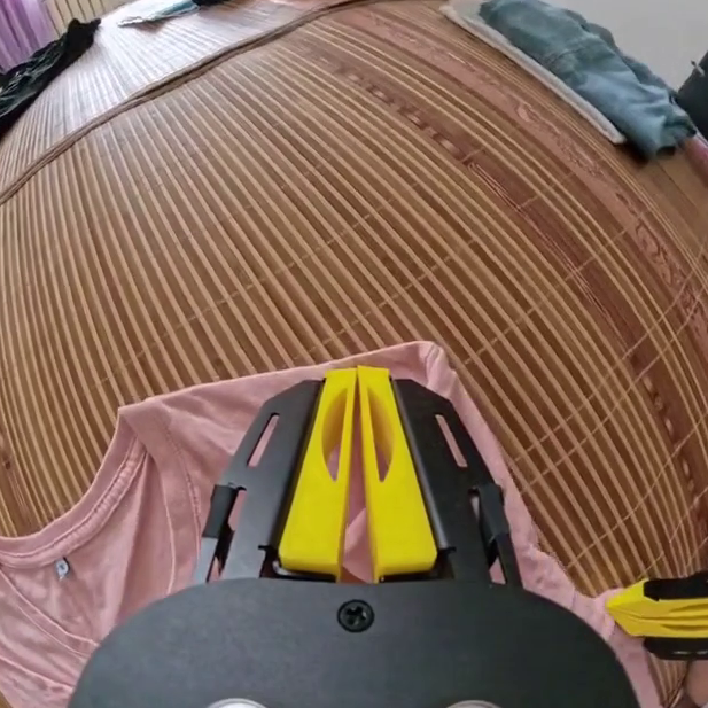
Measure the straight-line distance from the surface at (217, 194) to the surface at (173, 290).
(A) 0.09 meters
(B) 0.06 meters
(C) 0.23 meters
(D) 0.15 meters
(D) 0.15 meters
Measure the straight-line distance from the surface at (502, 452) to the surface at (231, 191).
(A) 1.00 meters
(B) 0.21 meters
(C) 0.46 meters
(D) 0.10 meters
(C) 0.46 meters
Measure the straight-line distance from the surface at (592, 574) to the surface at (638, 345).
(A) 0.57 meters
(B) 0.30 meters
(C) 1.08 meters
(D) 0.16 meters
(B) 0.30 meters
